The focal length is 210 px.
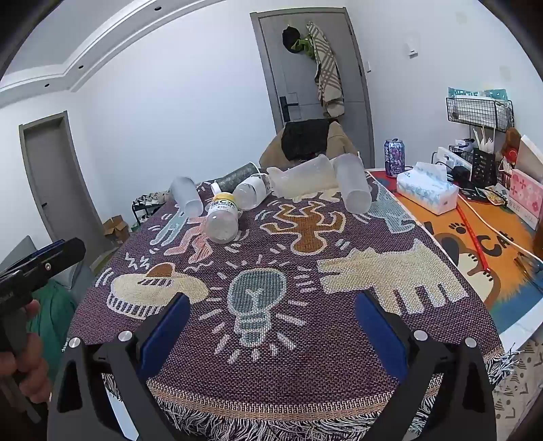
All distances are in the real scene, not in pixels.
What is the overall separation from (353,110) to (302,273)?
1858 mm

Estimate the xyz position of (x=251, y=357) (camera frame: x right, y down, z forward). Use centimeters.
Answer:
(-2.1, 12.9, 18.8)

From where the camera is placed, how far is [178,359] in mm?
190

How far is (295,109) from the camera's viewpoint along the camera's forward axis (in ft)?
5.245

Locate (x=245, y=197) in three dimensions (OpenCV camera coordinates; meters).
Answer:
(-0.062, -0.083, 0.488)

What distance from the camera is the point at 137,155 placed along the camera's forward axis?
6.016 ft

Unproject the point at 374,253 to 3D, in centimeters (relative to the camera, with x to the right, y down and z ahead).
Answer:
(15.3, 3.1, 28.3)

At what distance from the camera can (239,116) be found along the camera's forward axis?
1662 mm

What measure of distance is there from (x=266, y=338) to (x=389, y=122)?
170.6 cm

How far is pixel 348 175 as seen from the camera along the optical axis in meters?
0.425

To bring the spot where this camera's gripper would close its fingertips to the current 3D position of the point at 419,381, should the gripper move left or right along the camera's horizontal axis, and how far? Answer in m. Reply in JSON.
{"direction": "right", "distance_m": 0.045}

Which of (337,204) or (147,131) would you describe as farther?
(147,131)

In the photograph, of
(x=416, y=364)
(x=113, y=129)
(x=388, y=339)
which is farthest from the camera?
(x=113, y=129)

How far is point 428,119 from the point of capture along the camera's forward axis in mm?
783

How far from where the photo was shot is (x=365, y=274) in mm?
251

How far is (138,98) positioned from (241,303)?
236.0cm

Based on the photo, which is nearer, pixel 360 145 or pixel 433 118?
pixel 433 118

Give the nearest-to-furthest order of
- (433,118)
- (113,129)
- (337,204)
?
(337,204) → (433,118) → (113,129)

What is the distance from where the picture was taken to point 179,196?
1.820ft

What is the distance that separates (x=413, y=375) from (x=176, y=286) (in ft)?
1.078

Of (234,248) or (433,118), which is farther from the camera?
(433,118)

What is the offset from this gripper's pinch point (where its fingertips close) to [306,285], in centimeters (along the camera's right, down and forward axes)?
(4.5, 3.2, 13.4)

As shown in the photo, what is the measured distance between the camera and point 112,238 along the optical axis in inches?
88.92

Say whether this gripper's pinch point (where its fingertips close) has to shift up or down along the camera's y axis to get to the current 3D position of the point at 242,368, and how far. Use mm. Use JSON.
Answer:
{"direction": "down", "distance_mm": 102}

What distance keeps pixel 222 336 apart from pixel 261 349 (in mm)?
51

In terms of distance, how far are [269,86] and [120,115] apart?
1.650m

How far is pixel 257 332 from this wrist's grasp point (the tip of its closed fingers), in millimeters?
116
